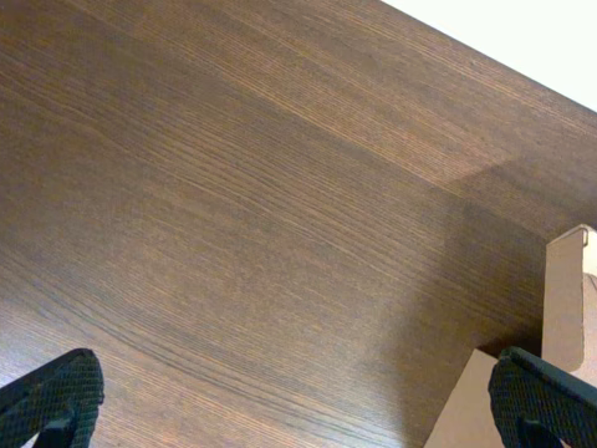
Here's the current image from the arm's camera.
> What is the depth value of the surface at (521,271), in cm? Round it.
42 centimeters
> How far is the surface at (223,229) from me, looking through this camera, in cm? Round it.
39 centimeters
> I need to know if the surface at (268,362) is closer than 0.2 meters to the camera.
no
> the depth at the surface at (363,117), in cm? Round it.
41 centimeters
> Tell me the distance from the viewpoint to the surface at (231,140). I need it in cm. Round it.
40 centimeters
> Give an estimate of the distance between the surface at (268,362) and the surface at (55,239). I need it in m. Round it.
0.23 meters
